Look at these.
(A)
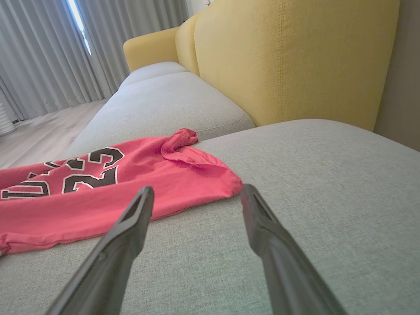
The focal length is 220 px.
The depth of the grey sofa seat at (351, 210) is 205 mm.
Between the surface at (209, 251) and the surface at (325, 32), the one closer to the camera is the surface at (209, 251).
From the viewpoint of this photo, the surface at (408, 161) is 265 mm away.
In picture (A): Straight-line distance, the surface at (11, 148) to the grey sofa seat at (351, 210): 2700 mm.
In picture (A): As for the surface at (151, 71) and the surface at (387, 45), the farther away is the surface at (151, 71).
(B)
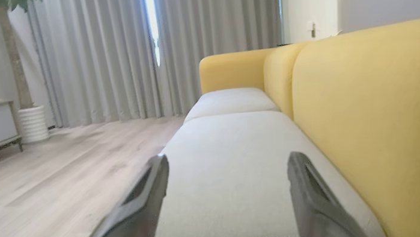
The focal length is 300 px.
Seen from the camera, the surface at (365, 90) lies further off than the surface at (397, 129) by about 124 mm.
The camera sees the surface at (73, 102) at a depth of 3749 mm.
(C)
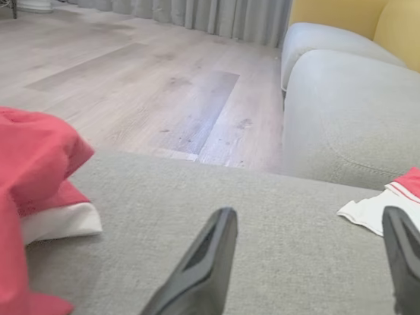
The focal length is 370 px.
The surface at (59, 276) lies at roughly 227 mm from the camera.
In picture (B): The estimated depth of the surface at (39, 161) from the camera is 2400 mm.
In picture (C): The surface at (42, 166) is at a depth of 181 mm.
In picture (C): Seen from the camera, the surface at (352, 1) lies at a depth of 2418 mm.
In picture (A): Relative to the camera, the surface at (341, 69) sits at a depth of 510 mm.
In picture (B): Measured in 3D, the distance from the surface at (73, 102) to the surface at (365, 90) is 3720 mm.
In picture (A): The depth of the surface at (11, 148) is 1942 mm.
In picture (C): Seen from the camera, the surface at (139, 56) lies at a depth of 2334 mm.
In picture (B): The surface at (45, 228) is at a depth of 1321 mm.
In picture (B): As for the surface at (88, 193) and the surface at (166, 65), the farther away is the surface at (166, 65).
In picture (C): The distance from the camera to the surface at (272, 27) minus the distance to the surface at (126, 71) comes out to 1415 mm.
